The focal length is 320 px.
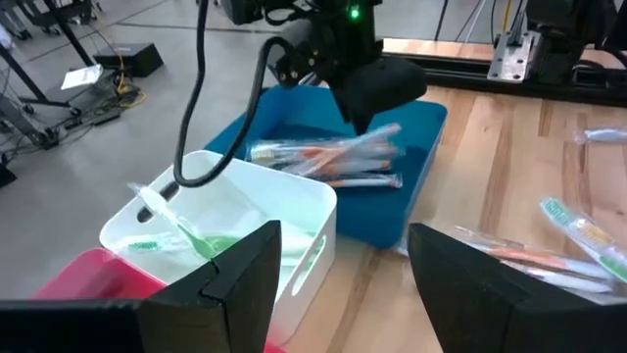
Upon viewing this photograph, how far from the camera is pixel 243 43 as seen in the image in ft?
10.216

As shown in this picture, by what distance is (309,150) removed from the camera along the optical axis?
1.334 feet

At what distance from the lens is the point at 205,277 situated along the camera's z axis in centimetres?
6.7

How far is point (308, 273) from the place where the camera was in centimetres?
26.2

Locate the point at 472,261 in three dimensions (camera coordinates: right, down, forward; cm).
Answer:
(3.7, 1.9, 7.5)

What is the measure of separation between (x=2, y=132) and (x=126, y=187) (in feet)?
4.558

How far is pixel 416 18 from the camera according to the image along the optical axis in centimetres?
293.5

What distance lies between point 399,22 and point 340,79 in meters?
3.042

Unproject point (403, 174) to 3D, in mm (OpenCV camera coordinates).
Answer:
(107, -7, 391)

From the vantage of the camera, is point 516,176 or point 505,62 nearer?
point 516,176

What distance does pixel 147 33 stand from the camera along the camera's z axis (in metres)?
3.714

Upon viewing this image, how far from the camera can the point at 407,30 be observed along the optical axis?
9.092 feet

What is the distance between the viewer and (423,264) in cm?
9.3

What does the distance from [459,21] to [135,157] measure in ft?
9.176

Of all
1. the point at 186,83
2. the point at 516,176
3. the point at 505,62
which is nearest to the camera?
the point at 516,176

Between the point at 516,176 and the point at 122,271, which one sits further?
the point at 516,176

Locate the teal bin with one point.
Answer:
(416,181)

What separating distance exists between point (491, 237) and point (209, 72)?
9.389ft
